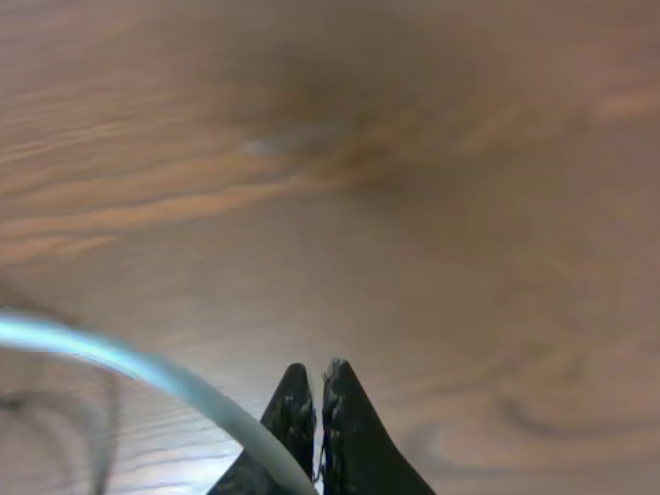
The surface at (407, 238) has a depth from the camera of 0.335 metres.
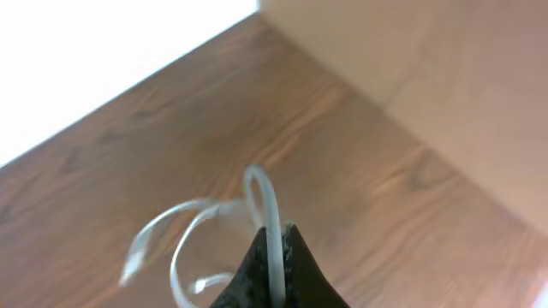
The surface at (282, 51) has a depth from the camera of 0.674 metres.
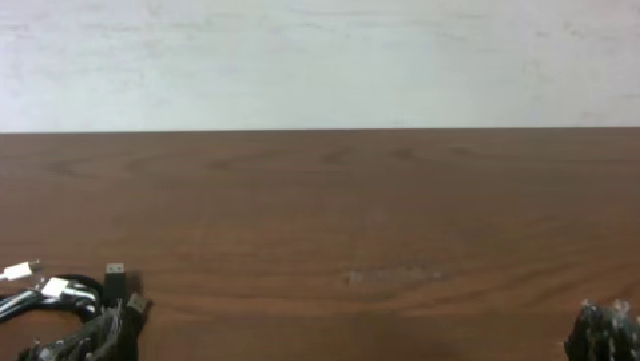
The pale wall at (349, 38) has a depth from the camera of 0.564 metres.
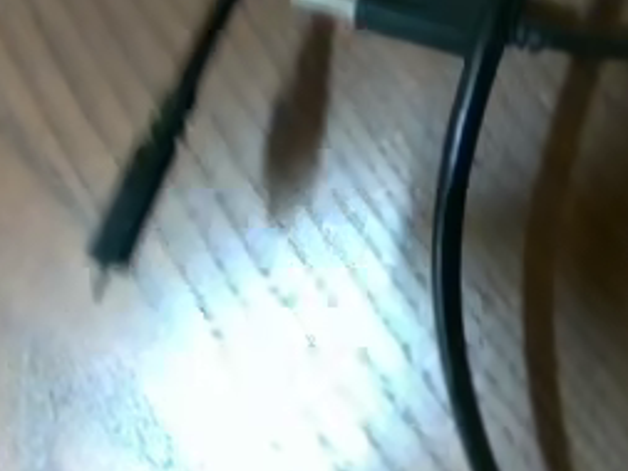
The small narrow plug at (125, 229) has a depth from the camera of 0.175 metres.
